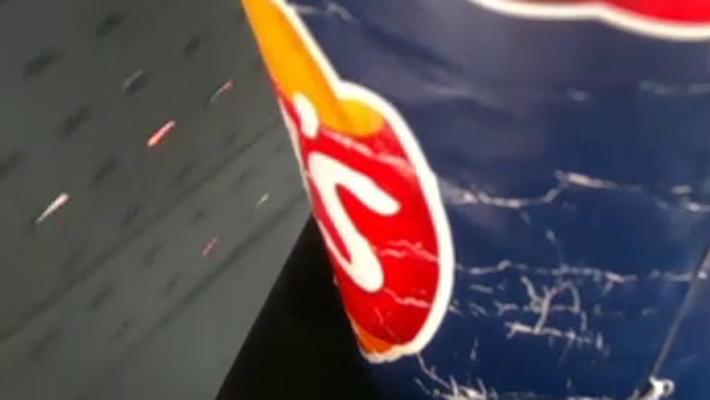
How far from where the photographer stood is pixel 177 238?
302 mm

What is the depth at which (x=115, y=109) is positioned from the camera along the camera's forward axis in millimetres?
247

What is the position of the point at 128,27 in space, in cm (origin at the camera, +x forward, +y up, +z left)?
(23.3, 5.8, 7.5)

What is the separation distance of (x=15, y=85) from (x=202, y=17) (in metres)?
0.07

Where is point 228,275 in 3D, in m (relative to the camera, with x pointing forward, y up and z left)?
(0.336, -0.036, 0.059)

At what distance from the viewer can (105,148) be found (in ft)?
0.82

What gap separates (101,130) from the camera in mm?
247

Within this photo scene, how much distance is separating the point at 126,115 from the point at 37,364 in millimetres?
104

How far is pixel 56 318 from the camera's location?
0.27m

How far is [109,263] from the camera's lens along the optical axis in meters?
0.28

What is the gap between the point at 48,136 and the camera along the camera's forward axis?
233 mm

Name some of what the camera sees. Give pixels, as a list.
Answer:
- can [616, 134]

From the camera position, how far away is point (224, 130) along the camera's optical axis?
0.953ft
